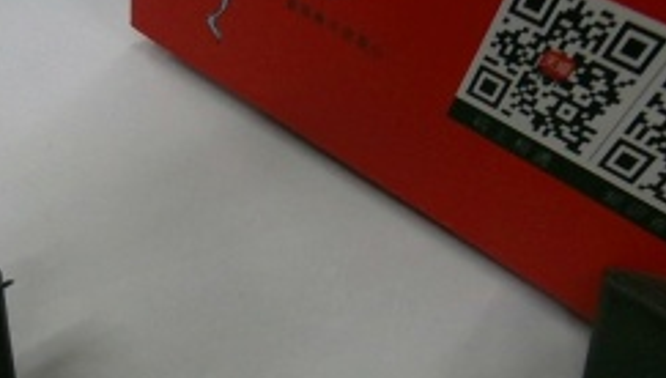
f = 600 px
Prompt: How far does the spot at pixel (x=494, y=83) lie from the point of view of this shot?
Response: 8.3 centimetres.

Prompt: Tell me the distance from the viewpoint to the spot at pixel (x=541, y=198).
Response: 8.8 centimetres.

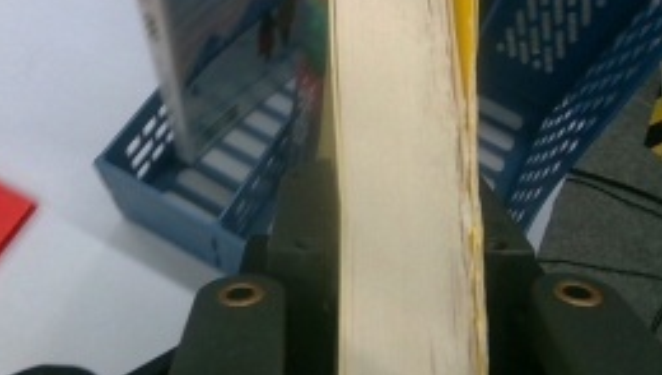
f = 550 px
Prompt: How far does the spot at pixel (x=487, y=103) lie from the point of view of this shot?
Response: 48.6 centimetres.

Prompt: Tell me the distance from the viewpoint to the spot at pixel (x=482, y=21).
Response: 42.5 centimetres.

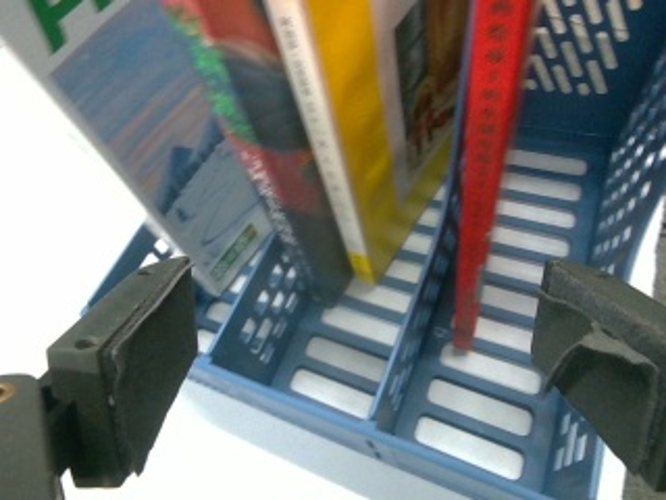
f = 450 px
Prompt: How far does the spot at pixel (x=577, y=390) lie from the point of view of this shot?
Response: 8.6 centimetres.

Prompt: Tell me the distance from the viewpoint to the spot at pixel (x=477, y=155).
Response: 15.1 centimetres.

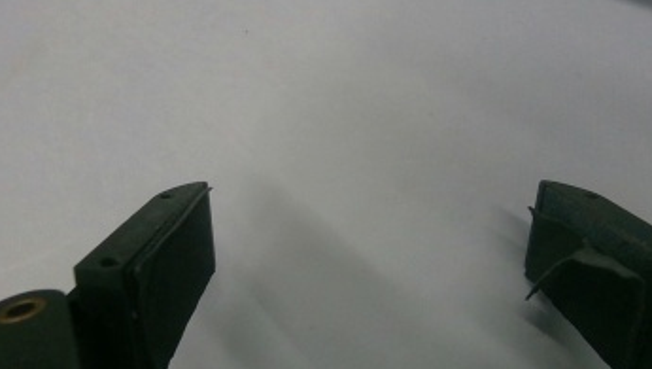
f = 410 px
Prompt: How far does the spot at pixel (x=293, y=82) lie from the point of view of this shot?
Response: 14.3 centimetres.

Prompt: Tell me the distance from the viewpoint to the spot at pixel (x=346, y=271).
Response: 11.2 centimetres.

